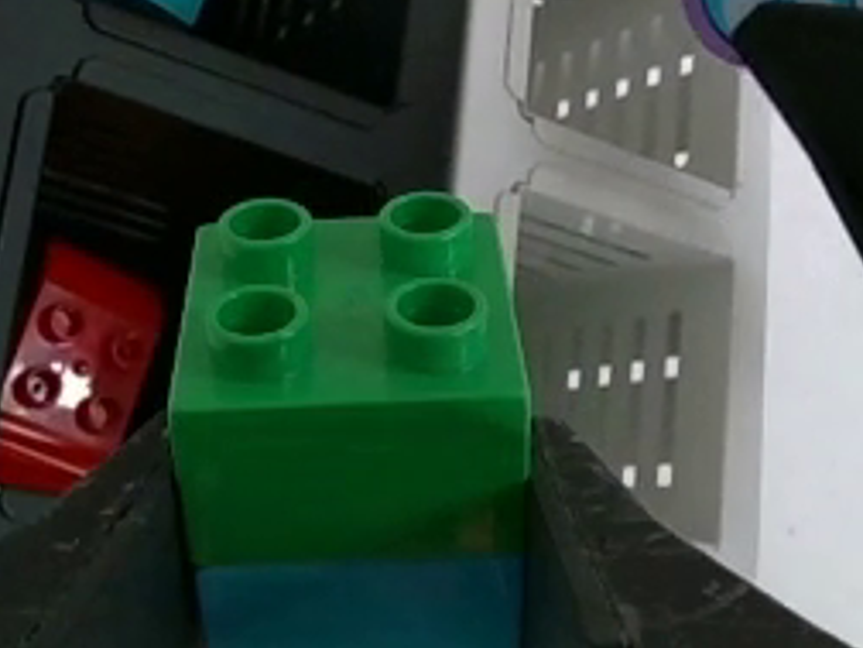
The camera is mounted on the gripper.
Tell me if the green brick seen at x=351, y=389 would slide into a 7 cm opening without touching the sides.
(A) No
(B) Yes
(B) Yes
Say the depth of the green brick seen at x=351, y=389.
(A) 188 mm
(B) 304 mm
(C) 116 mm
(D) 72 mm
(C) 116 mm
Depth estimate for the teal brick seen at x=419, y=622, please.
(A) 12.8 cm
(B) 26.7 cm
(A) 12.8 cm
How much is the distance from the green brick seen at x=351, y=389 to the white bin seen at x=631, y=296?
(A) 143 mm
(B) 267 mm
(B) 267 mm
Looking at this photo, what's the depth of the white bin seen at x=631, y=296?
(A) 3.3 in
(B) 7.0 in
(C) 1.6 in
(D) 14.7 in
(D) 14.7 in
